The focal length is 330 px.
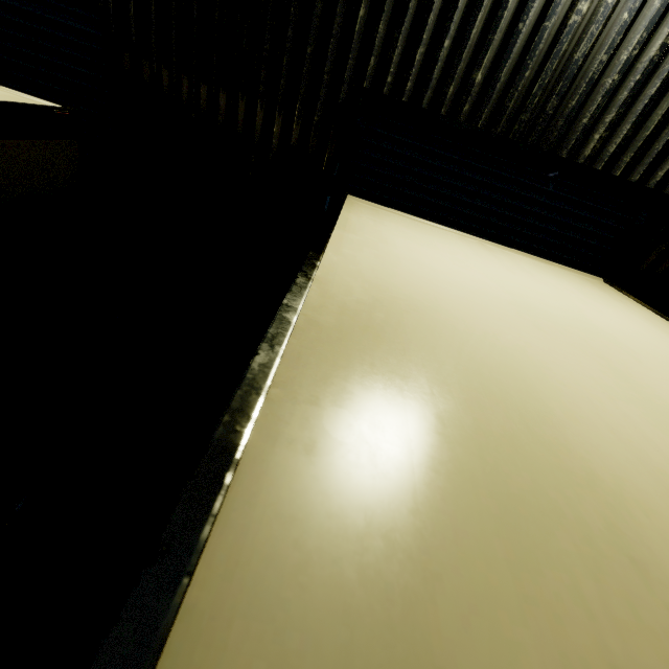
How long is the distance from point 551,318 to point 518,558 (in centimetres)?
151

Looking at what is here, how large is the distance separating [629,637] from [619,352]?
146 cm

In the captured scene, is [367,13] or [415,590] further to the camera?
[367,13]

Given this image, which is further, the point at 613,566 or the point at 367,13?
the point at 367,13

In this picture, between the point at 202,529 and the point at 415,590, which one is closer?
the point at 202,529

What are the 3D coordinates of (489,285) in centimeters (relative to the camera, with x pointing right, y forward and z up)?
(89, 192, 28)

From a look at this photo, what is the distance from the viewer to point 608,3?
7.53ft

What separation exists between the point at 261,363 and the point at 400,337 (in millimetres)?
511

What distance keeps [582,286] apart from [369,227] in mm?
1853

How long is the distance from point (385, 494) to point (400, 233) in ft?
6.99

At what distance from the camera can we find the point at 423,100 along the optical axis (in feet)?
8.93

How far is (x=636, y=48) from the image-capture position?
7.89 feet

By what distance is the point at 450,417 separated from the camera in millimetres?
806

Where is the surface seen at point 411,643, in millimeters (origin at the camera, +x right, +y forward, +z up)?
(95, 413, -381)

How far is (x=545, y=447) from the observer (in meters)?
0.81

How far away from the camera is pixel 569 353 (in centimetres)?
138

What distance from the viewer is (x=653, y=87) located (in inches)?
98.9

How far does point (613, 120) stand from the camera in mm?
2652

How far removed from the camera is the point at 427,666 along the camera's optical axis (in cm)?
40

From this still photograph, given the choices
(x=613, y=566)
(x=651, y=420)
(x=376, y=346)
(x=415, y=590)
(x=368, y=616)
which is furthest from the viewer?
(x=651, y=420)

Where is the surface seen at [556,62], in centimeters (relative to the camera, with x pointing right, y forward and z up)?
(166, 250, 203)

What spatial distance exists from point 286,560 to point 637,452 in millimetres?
1005

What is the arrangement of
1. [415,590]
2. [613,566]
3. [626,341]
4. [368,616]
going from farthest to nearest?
[626,341] > [613,566] > [415,590] > [368,616]
